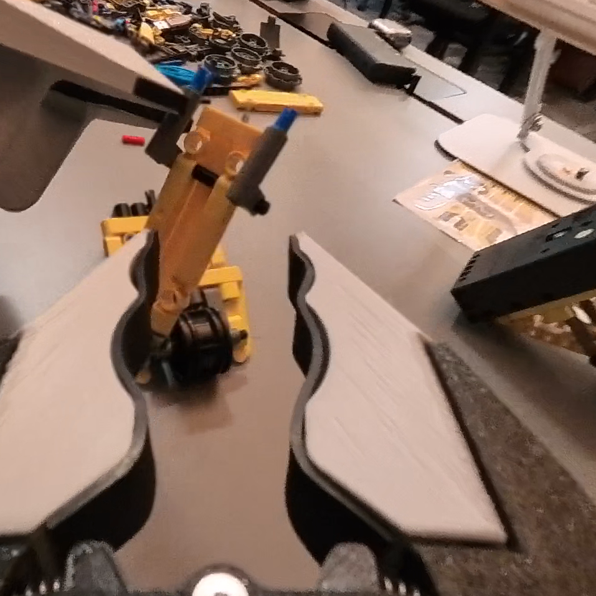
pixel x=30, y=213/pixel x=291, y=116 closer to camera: pixel x=291, y=116
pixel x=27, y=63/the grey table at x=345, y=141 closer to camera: pixel x=27, y=63
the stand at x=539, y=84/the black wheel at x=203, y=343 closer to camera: black wheel
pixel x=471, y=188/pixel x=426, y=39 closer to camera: pixel x=471, y=188
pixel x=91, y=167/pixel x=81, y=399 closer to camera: pixel x=81, y=399
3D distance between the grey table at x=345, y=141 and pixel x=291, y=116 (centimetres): 32
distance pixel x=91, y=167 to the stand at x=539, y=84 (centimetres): 42
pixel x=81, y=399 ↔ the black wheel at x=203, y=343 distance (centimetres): 13
